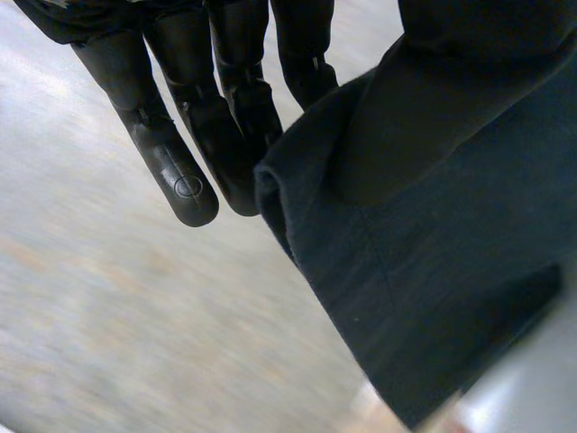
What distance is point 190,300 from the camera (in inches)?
22.54

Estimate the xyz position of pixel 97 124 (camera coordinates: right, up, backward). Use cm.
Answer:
(-32.2, 16.1, -59.1)

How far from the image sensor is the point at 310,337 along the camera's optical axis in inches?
22.89

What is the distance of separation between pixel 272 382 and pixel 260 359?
0.04 m

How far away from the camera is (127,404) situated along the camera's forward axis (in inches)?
21.60

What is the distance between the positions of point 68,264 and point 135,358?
18.5 cm

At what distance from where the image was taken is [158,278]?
57.2cm

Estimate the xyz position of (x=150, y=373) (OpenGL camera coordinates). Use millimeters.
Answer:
(-220, -244, -556)

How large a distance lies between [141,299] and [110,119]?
1.005ft

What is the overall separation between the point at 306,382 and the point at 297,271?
180 mm

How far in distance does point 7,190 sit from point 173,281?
1.004 feet

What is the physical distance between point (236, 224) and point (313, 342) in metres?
0.23

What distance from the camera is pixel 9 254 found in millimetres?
557

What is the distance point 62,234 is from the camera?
567mm

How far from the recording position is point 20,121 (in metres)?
0.58

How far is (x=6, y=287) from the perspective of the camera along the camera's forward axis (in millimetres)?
552

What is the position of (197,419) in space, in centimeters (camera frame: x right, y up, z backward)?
(-14.4, -31.6, -55.4)

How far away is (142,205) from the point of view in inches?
22.93
